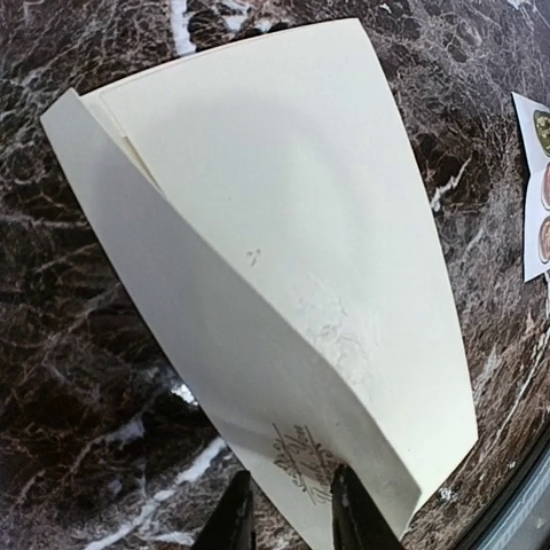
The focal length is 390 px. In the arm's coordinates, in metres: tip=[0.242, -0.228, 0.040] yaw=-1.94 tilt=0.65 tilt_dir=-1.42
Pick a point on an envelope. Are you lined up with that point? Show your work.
Envelope: pixel (243, 174)
Where the gripper would land if lowered vertically: (269, 463)
Error right in the picture ≈ 0.001 m
Error up in the picture ≈ 0.081 m
Picture right, in the arm's axes = (cos(yaw), sin(yaw)) = (cos(-1.94), sin(-1.94)) = (-0.361, -0.933)
Picture up, in the arm's axes = (-sin(yaw), cos(yaw)) = (0.933, -0.361)
Move = error right × picture right + error up × picture up = 0.001 × (-0.361, -0.933) + 0.081 × (0.933, -0.361) = (0.075, -0.030) m
Goal = tip + move = (0.242, -0.228) + (0.075, -0.030) = (0.317, -0.258) m
Length of the move = √(0.075² + (-0.030)²) = 0.081 m
Lined up (within 0.02 m)? 0.081 ≥ 0.02, so no
